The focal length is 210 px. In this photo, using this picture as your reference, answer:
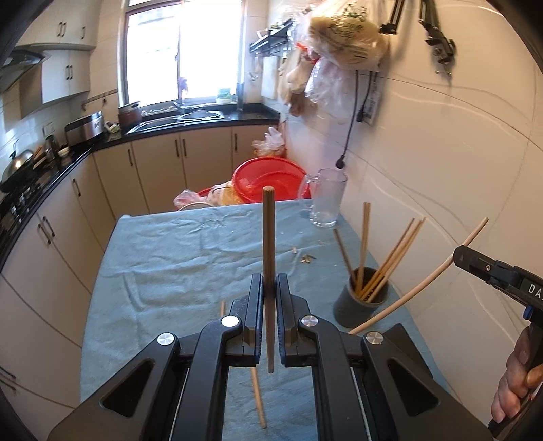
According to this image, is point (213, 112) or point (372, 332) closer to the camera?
point (372, 332)

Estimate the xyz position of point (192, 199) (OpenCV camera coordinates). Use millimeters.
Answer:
(-366, -130, 945)

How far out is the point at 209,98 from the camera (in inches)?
64.45

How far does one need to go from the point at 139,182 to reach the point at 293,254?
1.420 metres

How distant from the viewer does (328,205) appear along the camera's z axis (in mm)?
548

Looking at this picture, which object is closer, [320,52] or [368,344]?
[368,344]

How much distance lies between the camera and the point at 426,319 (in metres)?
0.421

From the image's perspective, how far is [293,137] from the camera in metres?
1.188

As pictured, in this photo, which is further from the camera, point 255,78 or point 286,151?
point 255,78

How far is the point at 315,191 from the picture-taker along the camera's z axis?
0.554 m

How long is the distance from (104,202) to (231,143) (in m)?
1.141

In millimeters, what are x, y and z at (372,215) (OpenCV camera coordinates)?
(347, -35, 642)

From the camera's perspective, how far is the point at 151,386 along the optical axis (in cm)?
4.2

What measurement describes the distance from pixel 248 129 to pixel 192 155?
43.9 centimetres

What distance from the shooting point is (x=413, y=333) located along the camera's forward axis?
1.070ft

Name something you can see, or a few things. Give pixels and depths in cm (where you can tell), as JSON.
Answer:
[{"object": "red basin", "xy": [272, 178], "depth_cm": 104.6}, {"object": "blue cloth", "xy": [190, 258], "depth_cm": 46.0}, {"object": "glass mug", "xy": [326, 198]}, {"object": "dark grey holder cup", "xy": [360, 307], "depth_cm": 30.2}, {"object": "wooden chopstick", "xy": [268, 231], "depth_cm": 10.2}]

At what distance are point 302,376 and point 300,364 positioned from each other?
29.4 centimetres

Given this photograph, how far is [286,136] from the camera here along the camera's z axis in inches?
50.65
